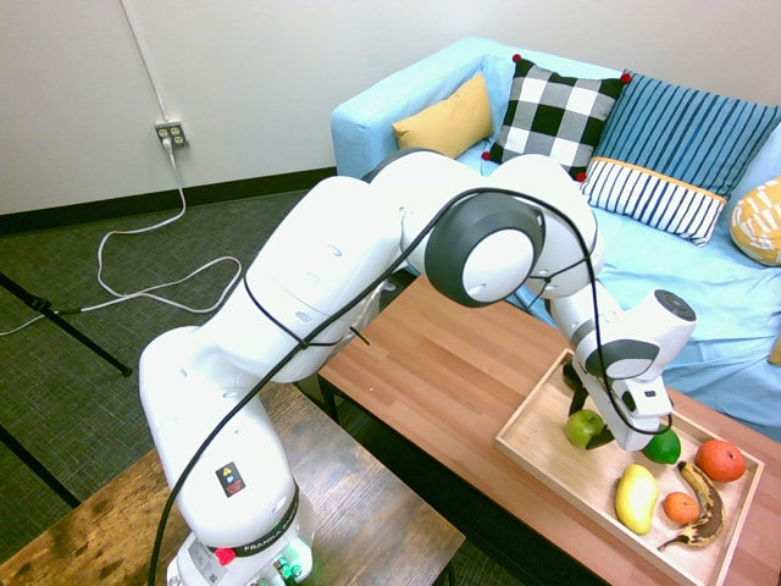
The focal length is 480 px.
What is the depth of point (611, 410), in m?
0.823
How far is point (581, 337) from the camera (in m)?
0.714
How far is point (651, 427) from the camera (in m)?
0.760
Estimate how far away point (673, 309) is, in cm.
68.6
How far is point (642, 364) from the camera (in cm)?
69.5
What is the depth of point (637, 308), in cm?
70.5
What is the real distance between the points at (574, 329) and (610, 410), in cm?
20.2
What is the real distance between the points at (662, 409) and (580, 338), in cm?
18.3
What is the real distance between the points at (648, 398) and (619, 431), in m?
0.085
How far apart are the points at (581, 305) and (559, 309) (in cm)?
3.7
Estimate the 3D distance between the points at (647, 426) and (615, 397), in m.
0.071
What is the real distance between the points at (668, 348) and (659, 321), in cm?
5.4
